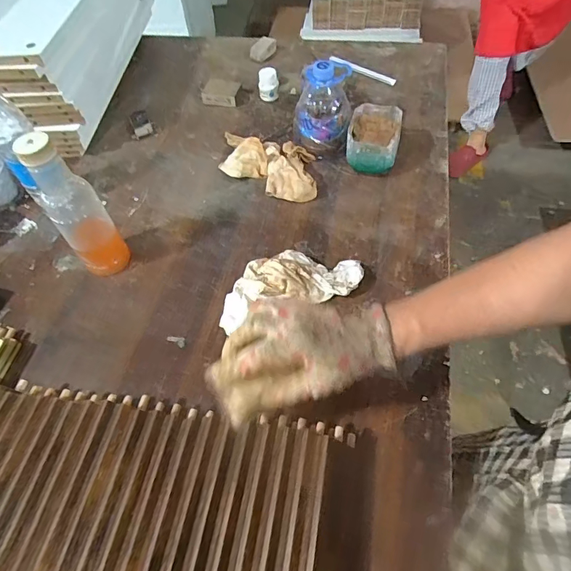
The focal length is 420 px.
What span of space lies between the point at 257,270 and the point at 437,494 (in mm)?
326

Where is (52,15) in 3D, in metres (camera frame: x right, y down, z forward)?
(-0.728, -0.844, 1.302)

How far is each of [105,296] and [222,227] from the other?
190 millimetres

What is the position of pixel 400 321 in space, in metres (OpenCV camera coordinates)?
(0.099, 0.031, 0.359)

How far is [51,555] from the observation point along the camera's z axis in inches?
13.75

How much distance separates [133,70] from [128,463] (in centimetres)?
82.8

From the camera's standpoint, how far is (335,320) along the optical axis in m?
0.367

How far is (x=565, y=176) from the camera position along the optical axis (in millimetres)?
1673

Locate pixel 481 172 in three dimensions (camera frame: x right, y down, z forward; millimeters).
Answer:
(779, -449, 1657)

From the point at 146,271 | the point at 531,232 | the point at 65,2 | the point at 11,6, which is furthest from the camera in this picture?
the point at 531,232

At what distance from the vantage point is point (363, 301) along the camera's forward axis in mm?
531

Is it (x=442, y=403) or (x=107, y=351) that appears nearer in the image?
(x=442, y=403)

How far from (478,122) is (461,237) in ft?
1.460

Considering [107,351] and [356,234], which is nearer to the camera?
[107,351]

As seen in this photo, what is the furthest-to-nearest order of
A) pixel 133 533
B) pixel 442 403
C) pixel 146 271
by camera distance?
1. pixel 146 271
2. pixel 442 403
3. pixel 133 533

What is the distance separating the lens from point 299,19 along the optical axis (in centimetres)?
203.4

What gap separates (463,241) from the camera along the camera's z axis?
158.5 centimetres

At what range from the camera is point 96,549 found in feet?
1.147

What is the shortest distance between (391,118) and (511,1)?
109.8 centimetres

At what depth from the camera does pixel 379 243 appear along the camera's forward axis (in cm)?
58.4

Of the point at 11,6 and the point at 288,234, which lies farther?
the point at 11,6

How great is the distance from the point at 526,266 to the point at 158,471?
1.212 ft

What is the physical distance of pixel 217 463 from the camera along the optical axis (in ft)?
1.297
